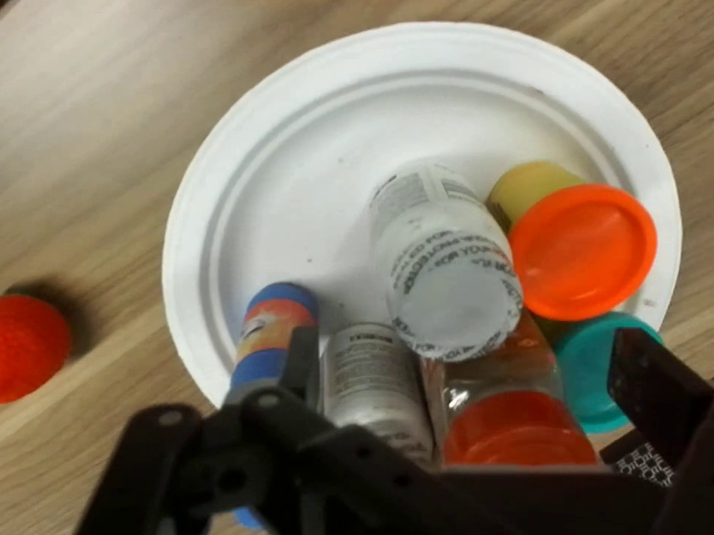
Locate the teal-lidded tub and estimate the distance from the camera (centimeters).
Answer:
(588,376), 20.5 centimeters

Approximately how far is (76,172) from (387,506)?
0.661 feet

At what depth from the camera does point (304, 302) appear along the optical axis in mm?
241

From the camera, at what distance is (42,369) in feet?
0.748

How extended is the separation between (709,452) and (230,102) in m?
0.190

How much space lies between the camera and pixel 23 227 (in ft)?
0.769

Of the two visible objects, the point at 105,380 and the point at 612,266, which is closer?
the point at 612,266

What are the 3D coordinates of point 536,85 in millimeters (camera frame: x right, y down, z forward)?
(66, -66, 199)

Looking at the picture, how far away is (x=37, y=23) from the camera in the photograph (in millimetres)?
200

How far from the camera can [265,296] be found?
0.791ft

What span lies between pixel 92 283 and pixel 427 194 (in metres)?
0.158

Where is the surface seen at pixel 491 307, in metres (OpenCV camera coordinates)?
(0.041, 0.012, 0.167)

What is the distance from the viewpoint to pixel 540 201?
18.7 cm

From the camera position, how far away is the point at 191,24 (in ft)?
0.661

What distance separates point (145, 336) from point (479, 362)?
0.527 feet

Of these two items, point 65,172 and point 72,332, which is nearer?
point 65,172

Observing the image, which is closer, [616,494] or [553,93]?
[616,494]

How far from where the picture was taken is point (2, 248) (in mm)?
239
